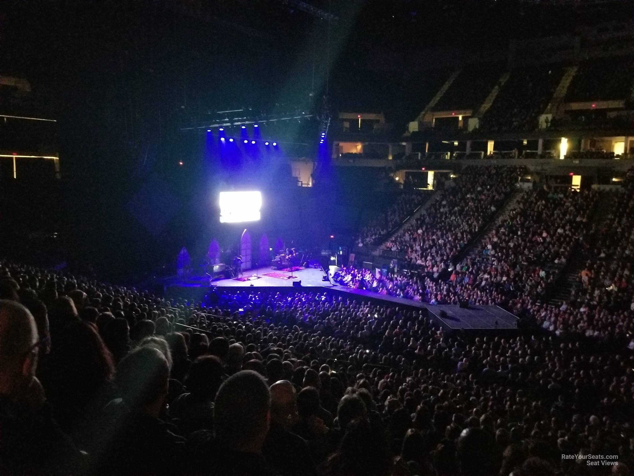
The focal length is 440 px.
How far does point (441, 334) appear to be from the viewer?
12906mm

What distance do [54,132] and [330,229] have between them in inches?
683

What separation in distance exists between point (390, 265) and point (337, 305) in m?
7.98

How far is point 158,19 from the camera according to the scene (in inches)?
867

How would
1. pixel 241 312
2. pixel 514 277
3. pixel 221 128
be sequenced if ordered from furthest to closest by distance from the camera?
pixel 221 128 → pixel 514 277 → pixel 241 312

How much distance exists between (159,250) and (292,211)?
1012 centimetres

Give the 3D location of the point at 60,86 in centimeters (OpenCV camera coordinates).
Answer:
(-1189, -703, 2023)

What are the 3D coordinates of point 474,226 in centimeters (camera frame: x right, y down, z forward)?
(846, -62, 2338)

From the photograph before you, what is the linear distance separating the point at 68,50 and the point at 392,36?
90.5ft

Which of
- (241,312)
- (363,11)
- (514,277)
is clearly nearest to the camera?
(241,312)

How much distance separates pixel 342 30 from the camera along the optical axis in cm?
3247

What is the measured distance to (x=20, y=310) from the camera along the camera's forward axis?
84.1 inches

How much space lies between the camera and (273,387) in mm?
3383

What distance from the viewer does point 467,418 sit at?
21.7ft

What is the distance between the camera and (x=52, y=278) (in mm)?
10109

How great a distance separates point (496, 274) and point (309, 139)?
17.0 meters

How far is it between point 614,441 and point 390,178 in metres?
28.4

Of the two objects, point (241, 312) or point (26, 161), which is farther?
point (26, 161)

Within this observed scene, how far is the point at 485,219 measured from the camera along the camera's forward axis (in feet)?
78.9

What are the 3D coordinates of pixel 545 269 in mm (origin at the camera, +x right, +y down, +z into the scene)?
(9764, 1329, 18672)

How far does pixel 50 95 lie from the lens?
20.3 m

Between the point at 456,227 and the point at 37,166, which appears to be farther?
the point at 456,227

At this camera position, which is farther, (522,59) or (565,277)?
(522,59)
